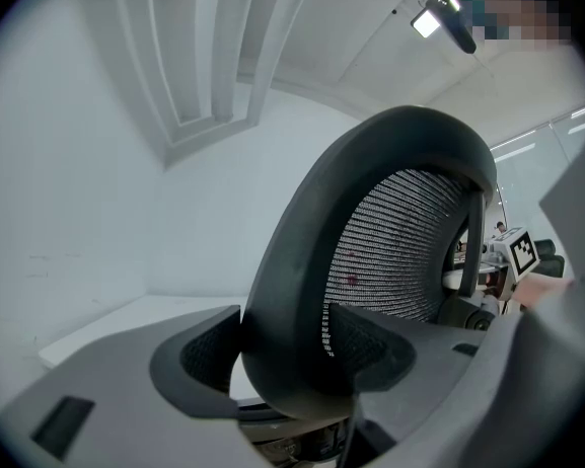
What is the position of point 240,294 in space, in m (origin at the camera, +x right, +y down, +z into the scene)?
(-0.269, 0.320, 0.748)

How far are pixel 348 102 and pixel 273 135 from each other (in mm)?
1453

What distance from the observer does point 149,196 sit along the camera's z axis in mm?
604

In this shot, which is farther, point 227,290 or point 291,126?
point 291,126

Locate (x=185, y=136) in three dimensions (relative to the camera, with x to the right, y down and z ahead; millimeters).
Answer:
(-687, -637, 752)

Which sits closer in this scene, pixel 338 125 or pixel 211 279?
pixel 211 279

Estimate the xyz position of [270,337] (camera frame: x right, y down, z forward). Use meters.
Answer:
(-0.015, 0.073, 0.094)

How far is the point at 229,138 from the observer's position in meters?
0.856

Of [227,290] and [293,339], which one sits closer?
[293,339]

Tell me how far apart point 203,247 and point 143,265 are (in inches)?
13.58

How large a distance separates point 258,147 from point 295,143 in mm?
288

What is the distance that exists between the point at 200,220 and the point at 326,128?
49.87 inches

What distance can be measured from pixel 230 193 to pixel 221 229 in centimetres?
21.2

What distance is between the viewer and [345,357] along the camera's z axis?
91 millimetres

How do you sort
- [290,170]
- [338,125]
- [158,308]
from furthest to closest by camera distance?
[338,125], [290,170], [158,308]

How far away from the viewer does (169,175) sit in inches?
27.34

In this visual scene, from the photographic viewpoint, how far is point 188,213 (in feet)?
2.335

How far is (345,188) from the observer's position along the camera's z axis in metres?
0.102

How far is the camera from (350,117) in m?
1.389

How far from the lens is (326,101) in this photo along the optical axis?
4.376 ft

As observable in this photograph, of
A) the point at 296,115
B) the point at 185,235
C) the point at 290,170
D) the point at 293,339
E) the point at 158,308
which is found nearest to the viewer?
the point at 293,339

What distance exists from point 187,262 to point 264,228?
45.4cm

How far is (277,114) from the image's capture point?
3.343 ft
